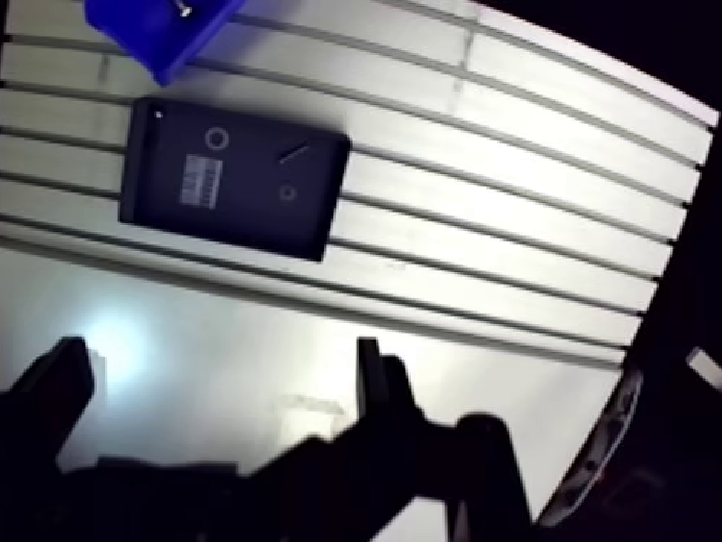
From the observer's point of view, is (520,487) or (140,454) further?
(140,454)

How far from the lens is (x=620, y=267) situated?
0.616 m

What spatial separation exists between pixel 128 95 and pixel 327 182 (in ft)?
0.711

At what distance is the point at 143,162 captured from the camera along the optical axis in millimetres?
499

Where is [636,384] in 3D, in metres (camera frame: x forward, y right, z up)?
(0.665, 0.372, -0.148)

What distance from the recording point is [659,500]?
7.092 feet

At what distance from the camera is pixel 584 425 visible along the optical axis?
0.685 metres

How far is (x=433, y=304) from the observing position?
24.03 inches

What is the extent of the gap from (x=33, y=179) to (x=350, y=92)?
34.9 centimetres

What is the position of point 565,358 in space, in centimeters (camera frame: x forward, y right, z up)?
(64.7, 25.5, -10.6)

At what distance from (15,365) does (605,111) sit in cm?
74.9

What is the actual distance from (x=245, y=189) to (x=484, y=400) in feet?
1.233

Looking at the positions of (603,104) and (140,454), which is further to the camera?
(140,454)

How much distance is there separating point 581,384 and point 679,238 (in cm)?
129.0

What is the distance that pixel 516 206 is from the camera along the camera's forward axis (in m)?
0.571

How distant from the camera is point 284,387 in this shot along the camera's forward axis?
622 millimetres

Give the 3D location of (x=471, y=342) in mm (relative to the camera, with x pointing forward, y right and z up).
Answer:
(624, 128, -81)

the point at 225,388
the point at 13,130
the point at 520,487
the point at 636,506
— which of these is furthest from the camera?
the point at 636,506

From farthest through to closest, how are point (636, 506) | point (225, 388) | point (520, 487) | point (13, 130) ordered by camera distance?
point (636, 506) > point (225, 388) > point (13, 130) > point (520, 487)

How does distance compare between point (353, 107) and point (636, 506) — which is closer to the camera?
point (353, 107)

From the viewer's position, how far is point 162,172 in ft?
1.693

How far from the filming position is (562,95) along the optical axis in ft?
1.726

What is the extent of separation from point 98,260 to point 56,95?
18.4 centimetres
